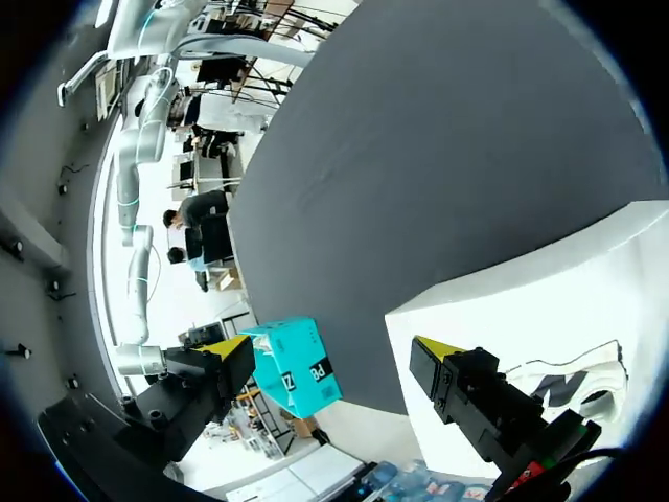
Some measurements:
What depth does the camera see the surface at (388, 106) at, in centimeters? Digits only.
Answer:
32.8
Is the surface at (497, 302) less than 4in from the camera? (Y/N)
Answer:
N
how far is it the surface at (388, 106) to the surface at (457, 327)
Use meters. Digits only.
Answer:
0.375
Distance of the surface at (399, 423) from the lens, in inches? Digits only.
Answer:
57.4
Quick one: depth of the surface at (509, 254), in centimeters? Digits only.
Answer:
23.2
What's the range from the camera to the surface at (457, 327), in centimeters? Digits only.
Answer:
17.8
